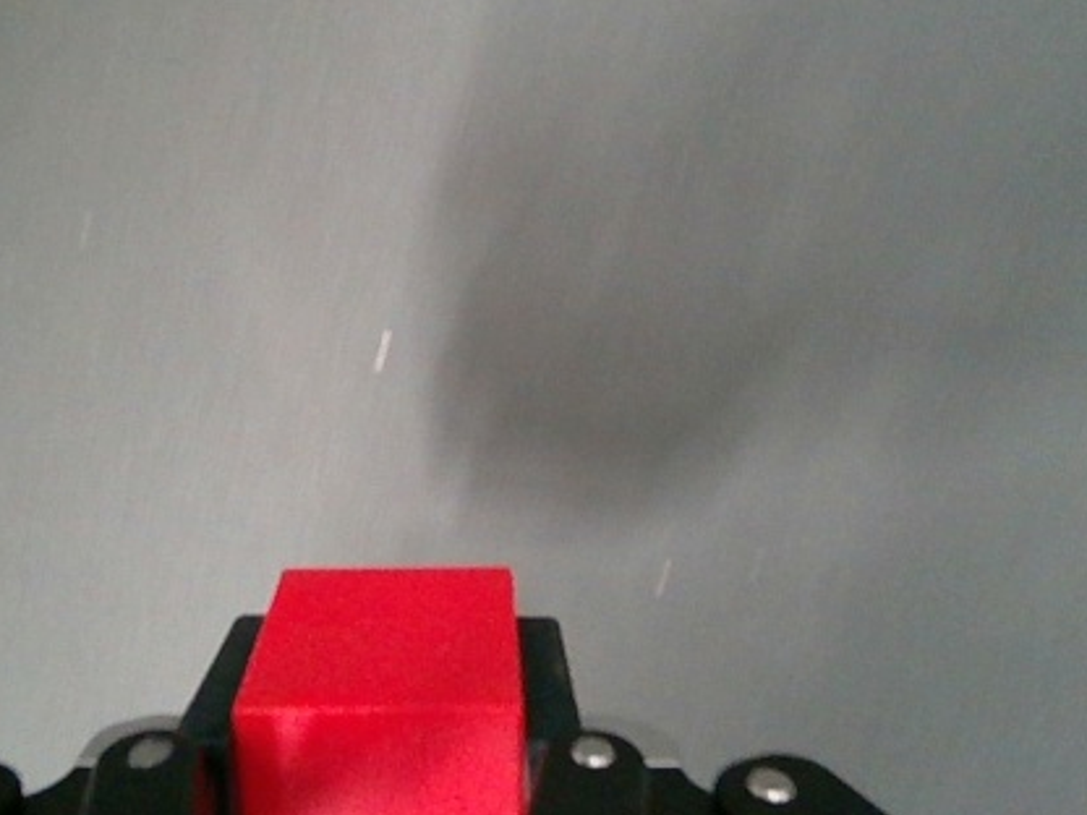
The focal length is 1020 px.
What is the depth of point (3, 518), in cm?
22.0
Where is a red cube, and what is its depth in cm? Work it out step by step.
Pixel: (377, 722)
Edge pixels: (236, 753), (523, 753)
Apparent size = 523 - 236 = 287 px
True size: about 3.5 cm
Depth = focal length * true size / apparent size = 1020 * 3.5 / 287 = 12.4 cm
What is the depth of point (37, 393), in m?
0.211
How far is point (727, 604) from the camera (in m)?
0.197
